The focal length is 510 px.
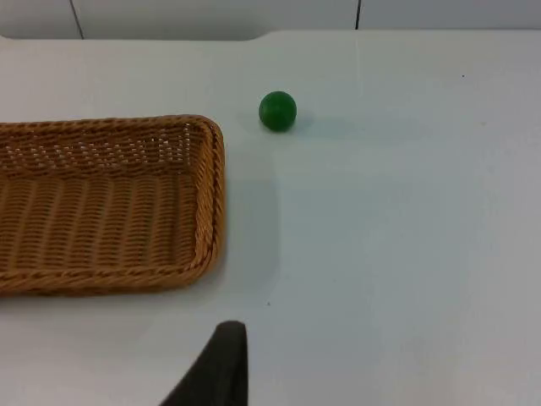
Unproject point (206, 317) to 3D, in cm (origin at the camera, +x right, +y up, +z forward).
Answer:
(-5.3, -8.5, 43.9)

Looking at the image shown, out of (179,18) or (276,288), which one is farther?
(179,18)

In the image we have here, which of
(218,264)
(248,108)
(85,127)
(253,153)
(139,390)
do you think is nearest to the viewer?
(139,390)

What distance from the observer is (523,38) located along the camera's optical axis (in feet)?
2.322

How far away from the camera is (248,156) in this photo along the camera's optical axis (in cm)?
56.7

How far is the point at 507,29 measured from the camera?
2.380 feet

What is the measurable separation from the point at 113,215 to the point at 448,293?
317mm

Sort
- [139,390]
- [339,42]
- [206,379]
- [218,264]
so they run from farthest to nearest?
[339,42], [218,264], [139,390], [206,379]

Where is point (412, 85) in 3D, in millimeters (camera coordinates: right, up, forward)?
(178, 165, 644)

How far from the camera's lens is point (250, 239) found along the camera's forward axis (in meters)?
0.492

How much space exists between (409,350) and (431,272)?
0.081 m

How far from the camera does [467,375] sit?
0.401 meters

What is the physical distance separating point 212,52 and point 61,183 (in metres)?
0.292

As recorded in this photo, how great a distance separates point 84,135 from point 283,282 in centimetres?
24.5

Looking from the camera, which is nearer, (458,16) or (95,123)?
(95,123)

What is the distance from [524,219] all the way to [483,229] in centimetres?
4.3

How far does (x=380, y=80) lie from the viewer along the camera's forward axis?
0.653 m

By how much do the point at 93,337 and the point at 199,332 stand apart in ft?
0.288

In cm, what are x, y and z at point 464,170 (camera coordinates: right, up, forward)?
(20.5, 5.0, 54.5)

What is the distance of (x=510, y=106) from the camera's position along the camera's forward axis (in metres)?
0.613

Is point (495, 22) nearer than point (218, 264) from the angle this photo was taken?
No

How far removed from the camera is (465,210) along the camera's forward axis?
509mm

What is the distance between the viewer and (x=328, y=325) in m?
0.431
